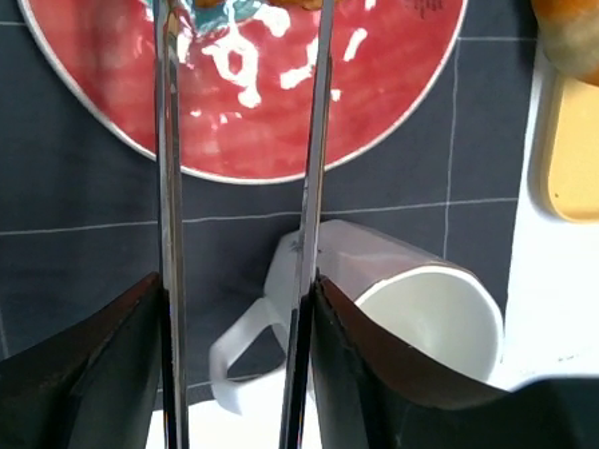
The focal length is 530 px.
How much distance separates the camera from the spot at (95, 285)?
about 10.4 inches
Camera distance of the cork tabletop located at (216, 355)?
no cork tabletop in view
What's the depth to the spot at (189, 92)?
about 9.8 inches
Checking: how far is the plate located at (273, 112) from my camera right now?
about 10.4 inches
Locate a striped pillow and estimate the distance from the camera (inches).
not visible
